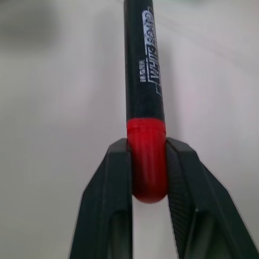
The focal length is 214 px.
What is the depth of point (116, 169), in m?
0.07
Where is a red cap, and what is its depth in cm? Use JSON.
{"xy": [146, 162], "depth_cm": 8.4}
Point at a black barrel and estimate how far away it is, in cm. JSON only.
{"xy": [144, 64], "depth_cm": 10.0}
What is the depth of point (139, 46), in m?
0.10
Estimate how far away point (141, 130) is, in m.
0.09
